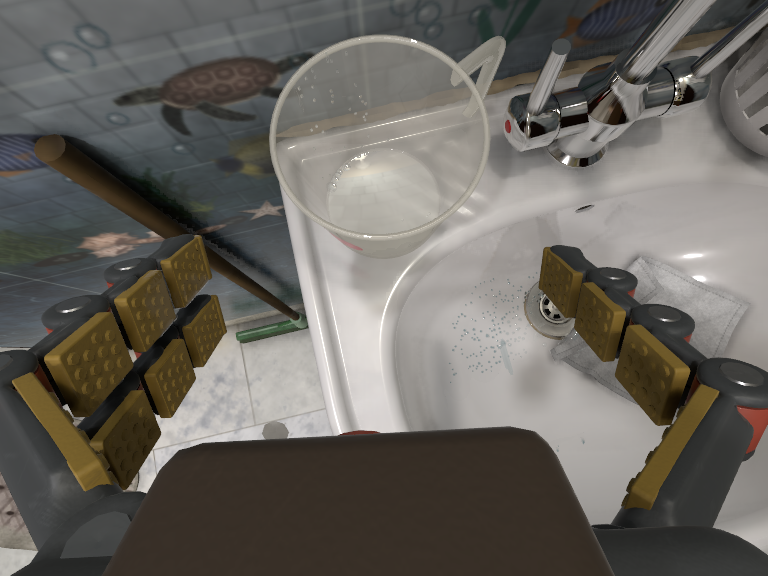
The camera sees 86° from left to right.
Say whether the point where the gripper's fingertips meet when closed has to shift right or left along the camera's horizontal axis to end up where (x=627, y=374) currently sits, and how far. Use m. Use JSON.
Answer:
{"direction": "right", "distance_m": 0.069}

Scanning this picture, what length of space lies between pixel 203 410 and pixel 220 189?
981 millimetres

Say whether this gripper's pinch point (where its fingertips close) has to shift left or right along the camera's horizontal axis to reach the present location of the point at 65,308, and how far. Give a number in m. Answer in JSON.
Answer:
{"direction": "left", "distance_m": 0.079}

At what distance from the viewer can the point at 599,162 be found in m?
0.343

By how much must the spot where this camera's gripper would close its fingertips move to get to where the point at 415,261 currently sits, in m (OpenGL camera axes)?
(0.028, 0.016, -0.163)

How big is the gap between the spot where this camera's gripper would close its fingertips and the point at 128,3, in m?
0.188

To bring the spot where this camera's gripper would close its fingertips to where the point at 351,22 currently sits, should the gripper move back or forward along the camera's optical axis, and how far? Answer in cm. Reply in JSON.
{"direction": "forward", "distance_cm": 7.9}

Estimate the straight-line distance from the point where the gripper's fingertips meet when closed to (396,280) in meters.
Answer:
0.162

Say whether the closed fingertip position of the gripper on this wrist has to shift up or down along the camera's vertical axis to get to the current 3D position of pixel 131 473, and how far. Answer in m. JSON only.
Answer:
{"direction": "down", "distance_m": 0.055}

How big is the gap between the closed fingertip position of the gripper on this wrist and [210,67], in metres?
0.190

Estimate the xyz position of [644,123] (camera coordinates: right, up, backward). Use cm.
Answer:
(22.0, 13.9, -34.7)

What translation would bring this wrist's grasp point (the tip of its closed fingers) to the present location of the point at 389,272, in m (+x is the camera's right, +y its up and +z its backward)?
(0.007, 0.007, -0.162)

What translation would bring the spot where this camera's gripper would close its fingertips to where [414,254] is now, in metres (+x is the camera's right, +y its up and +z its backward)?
(0.027, 0.022, -0.164)

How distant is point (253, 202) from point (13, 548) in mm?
1384

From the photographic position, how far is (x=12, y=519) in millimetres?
1153

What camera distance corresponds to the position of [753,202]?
36.6 centimetres

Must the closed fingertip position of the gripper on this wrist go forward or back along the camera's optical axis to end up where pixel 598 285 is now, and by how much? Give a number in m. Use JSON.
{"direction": "back", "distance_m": 0.035}

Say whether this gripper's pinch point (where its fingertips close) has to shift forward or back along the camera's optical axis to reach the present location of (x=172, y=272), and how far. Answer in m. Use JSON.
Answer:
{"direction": "back", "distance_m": 0.032}

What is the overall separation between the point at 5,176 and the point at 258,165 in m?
0.187

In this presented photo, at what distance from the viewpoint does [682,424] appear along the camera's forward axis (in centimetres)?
8.0
